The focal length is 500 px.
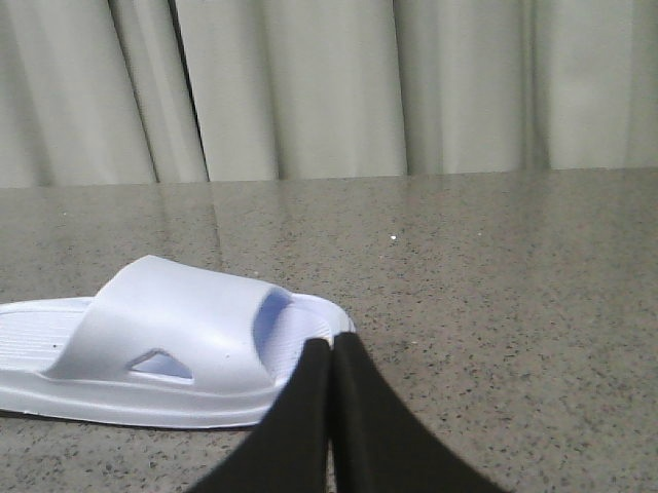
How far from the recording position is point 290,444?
0.07 meters

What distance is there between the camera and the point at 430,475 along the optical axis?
63mm

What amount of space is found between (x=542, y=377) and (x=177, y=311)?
0.18 meters

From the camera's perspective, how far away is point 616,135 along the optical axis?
568 mm

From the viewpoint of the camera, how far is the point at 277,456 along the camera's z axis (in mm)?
69

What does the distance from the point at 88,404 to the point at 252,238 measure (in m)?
0.24

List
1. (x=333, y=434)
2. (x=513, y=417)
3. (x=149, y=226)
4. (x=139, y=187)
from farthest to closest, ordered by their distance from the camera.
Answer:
1. (x=139, y=187)
2. (x=149, y=226)
3. (x=513, y=417)
4. (x=333, y=434)

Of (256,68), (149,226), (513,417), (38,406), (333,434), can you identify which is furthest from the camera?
(256,68)

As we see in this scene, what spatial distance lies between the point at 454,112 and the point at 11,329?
0.49 metres

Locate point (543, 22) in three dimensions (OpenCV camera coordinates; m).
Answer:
(0.228, -0.232, 0.550)

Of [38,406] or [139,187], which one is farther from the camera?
[139,187]

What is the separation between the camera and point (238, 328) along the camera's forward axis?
0.799ft

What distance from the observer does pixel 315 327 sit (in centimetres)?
27.8

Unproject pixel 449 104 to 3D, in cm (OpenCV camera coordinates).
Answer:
(13.8, -15.6, 59.8)

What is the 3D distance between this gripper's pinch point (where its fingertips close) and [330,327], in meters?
0.15

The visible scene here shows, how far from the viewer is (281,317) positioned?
29.1 cm

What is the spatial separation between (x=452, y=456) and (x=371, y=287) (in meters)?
0.29

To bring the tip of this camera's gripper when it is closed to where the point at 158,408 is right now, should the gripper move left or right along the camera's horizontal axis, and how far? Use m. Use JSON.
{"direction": "left", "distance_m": 0.084}

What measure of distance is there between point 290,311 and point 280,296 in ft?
0.04

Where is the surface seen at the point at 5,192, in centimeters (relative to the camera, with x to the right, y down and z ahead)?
(-46.7, -6.2, 72.5)

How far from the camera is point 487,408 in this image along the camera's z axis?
0.24 metres

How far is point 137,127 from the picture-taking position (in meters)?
0.69

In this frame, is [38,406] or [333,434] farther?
[38,406]

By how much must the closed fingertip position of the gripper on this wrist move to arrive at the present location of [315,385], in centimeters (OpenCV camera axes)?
(-0.4, -0.5, -2.8)

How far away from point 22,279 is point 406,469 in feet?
1.49

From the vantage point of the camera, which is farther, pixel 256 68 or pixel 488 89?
pixel 256 68

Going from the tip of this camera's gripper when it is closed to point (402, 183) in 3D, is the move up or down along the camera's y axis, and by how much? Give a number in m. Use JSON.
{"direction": "up", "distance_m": 0.095}
